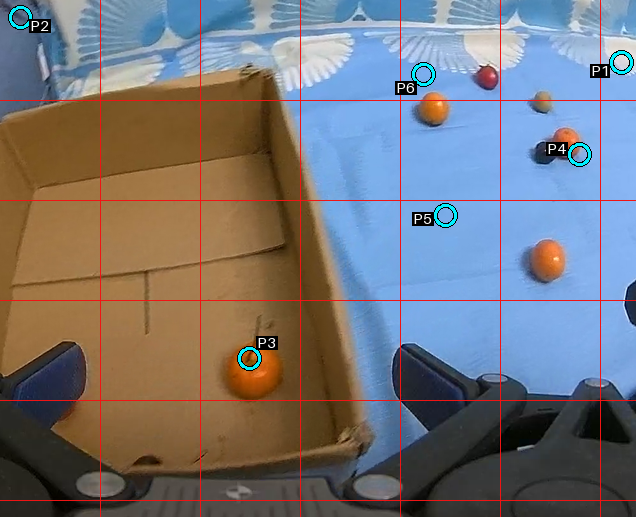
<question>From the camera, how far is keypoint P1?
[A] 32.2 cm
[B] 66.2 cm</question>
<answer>[B] 66.2 cm</answer>
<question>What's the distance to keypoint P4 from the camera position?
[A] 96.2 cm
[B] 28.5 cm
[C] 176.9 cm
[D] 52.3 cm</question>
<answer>[D] 52.3 cm</answer>
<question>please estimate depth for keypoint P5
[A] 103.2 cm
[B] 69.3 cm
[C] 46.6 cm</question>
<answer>[C] 46.6 cm</answer>
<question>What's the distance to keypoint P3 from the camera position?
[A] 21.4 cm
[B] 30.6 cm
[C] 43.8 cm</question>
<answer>[B] 30.6 cm</answer>
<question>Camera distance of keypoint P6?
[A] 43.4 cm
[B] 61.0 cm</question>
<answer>[B] 61.0 cm</answer>
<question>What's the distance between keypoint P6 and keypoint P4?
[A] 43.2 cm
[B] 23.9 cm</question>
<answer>[B] 23.9 cm</answer>
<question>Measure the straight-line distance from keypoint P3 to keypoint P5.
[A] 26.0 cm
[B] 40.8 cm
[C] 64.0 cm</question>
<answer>[A] 26.0 cm</answer>
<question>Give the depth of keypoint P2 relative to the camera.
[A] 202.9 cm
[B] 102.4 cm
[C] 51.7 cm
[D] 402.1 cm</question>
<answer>[C] 51.7 cm</answer>
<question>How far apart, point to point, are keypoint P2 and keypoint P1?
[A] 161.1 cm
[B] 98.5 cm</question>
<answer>[B] 98.5 cm</answer>
